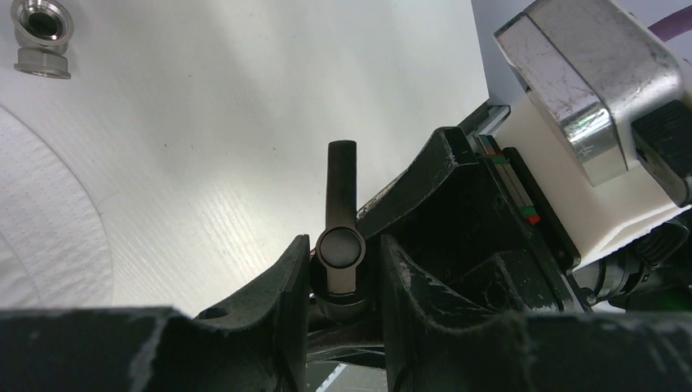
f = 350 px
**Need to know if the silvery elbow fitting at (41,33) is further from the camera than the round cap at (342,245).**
Yes.

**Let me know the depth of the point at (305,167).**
376 mm.

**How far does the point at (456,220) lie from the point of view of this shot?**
130 mm.

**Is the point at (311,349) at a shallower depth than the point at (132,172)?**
Yes.

